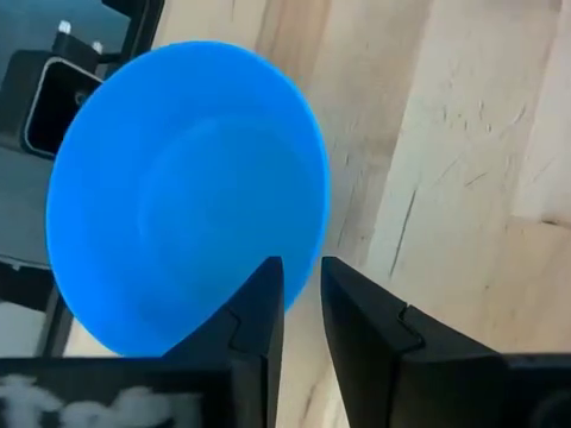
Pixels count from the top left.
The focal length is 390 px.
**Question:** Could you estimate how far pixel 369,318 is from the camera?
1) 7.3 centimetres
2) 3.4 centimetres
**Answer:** 1) 7.3 centimetres

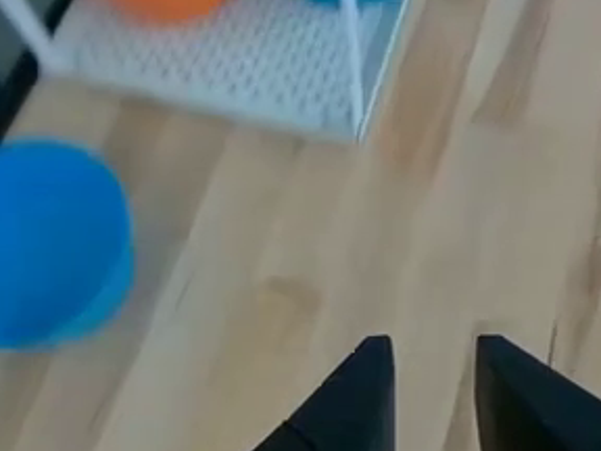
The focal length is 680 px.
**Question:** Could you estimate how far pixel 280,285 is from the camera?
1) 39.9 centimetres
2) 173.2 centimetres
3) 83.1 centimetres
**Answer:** 1) 39.9 centimetres

